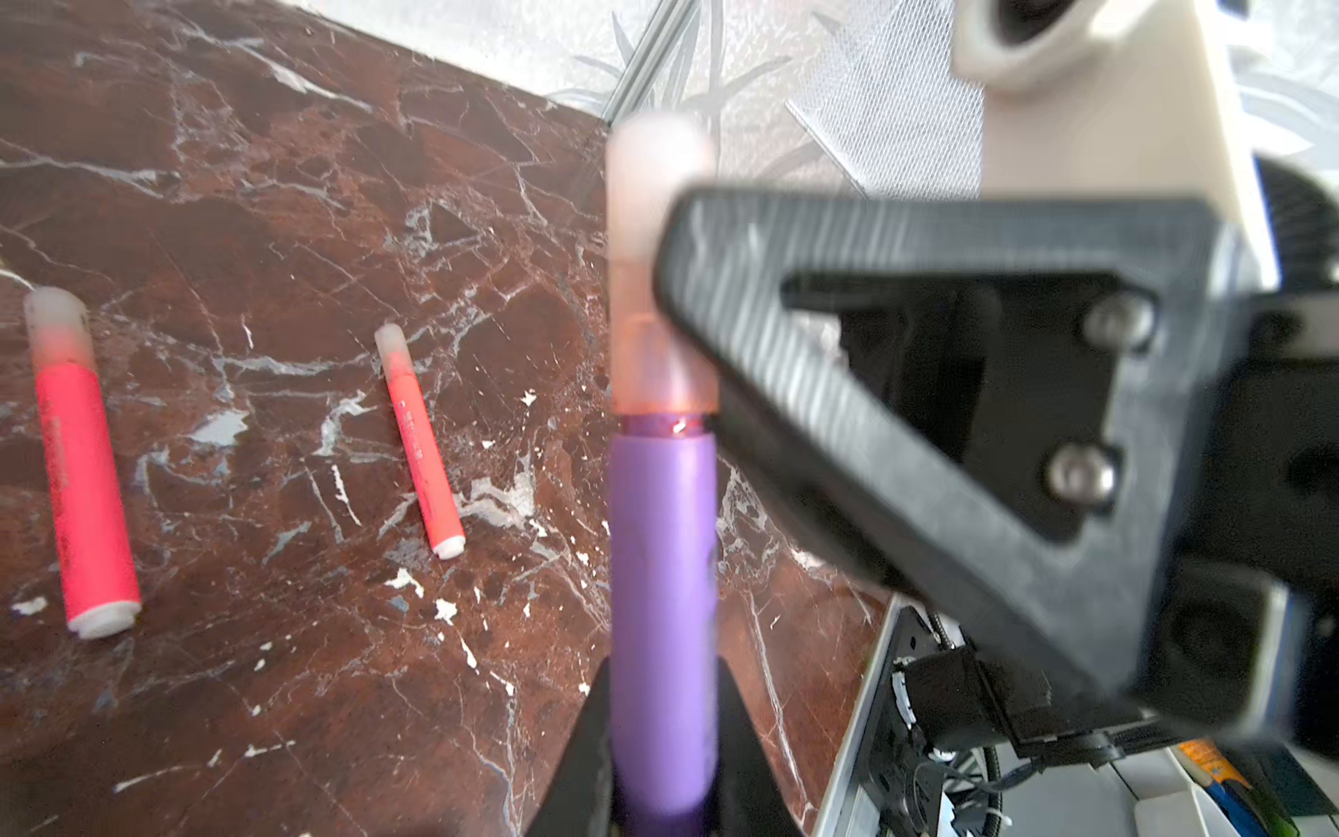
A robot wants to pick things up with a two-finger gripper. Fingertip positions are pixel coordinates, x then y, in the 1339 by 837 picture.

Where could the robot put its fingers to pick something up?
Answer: [[377, 442], [446, 435]]

